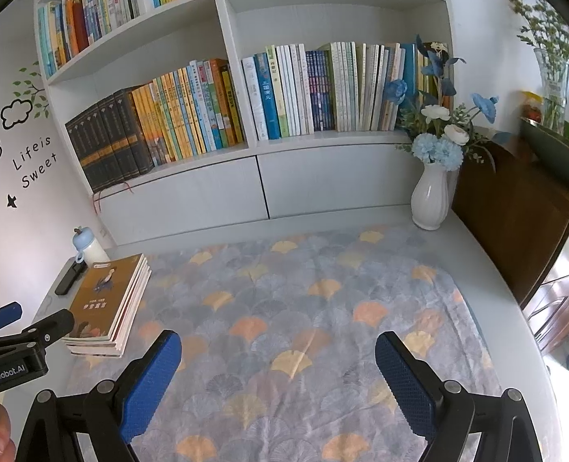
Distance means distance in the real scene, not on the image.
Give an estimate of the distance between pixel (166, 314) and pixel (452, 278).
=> Approx. 54 cm.
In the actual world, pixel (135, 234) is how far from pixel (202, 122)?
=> Approx. 37 cm.
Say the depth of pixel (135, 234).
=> Approx. 63 cm.
